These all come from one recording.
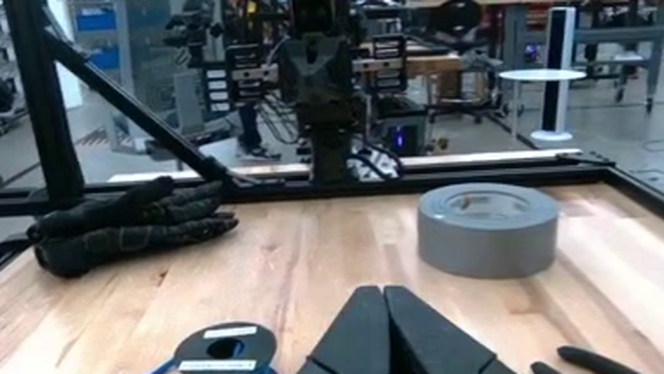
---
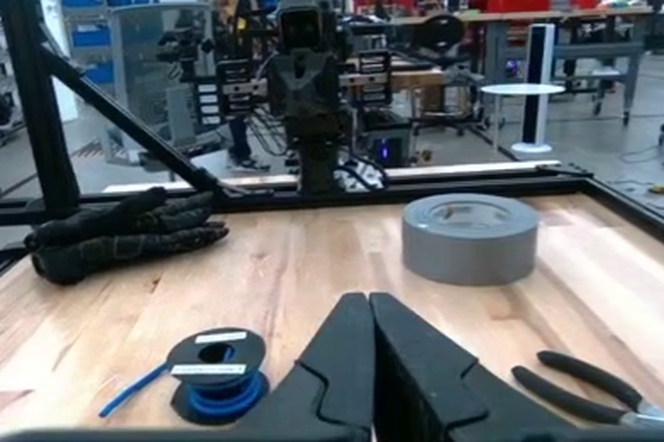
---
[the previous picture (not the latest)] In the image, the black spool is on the left.
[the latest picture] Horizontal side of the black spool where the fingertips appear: right
